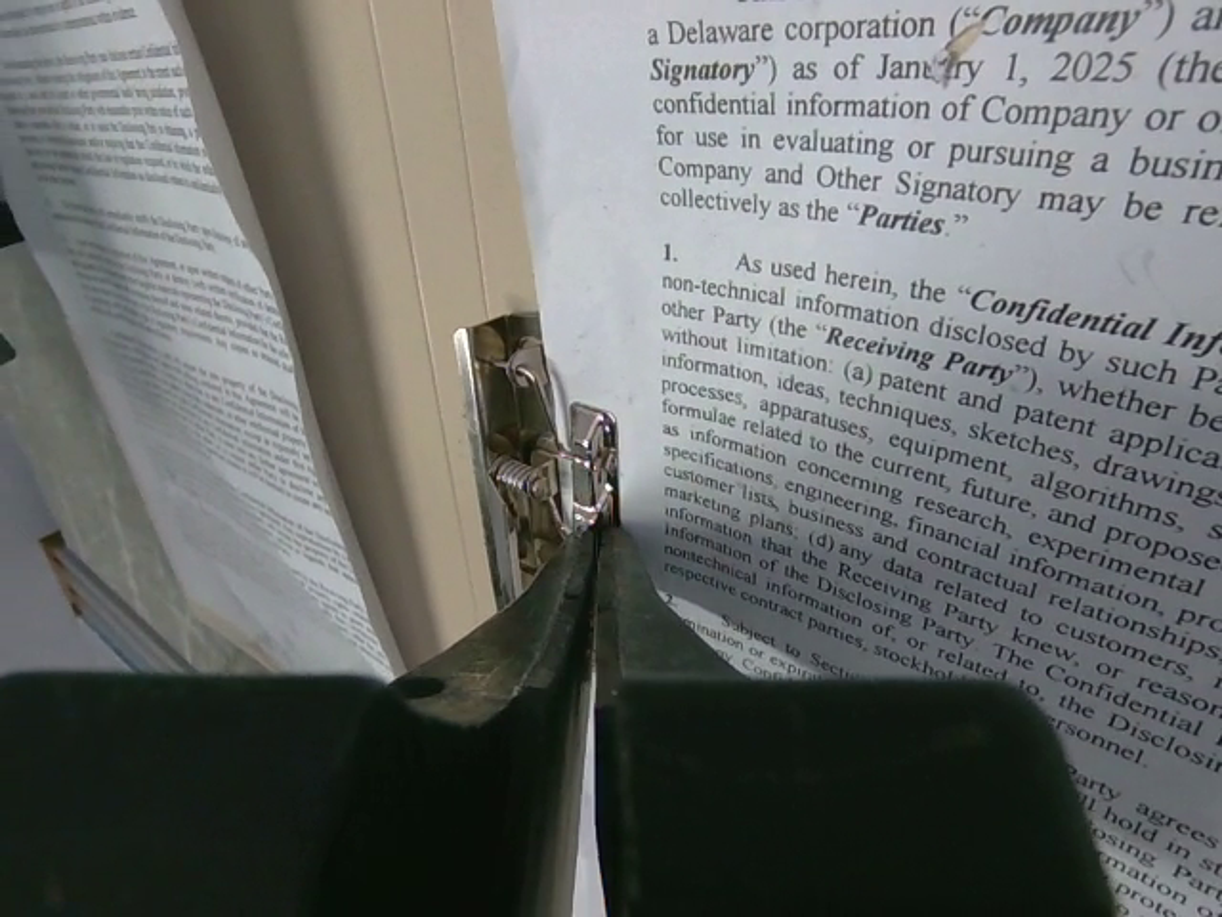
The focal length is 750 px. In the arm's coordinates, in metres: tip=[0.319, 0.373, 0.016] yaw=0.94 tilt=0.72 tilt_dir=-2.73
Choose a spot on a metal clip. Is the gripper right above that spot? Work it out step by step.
Metal clip: at (545, 488)
Going straight down, the gripper lands at: (617, 534)
Gap right in the picture ≈ -0.016 m
Gap up in the picture ≈ 0.005 m
Picture right, in the arm's axes = (cos(yaw), sin(yaw)) = (cos(0.94), sin(0.94)) = (0.590, 0.808)
Picture up, in the arm's axes = (-sin(yaw), cos(yaw)) = (-0.808, 0.590)
Move = gap right × picture right + gap up × picture up = -0.016 × (0.590, 0.808) + 0.005 × (-0.808, 0.590) = (-0.013, -0.010) m
New position = tip + move = (0.319, 0.373) + (-0.013, -0.010) = (0.306, 0.363) m
Distance to move = √((-0.013)² + (-0.010)²) = 0.016 m
Lined up (within 0.02 m)? 0.016 < 0.02, so yes
